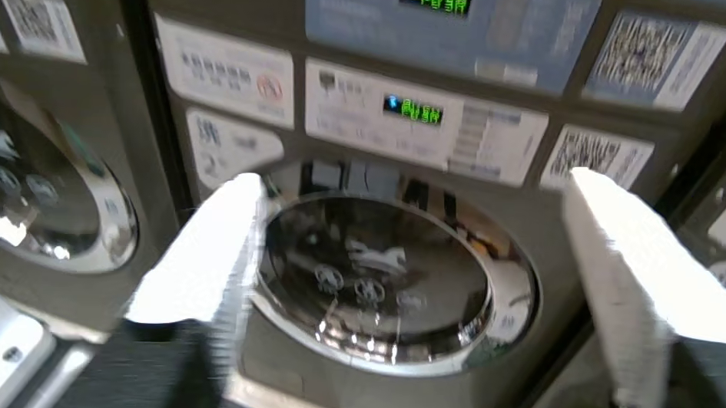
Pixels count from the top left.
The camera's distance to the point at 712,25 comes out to 43.3 cm.
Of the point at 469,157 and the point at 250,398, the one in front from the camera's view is the point at 469,157.
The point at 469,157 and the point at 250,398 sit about 95.9 cm from each other.
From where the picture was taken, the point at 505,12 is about 47.0 cm away.
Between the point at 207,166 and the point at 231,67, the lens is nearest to the point at 231,67.
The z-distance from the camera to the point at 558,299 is 75.8 cm.
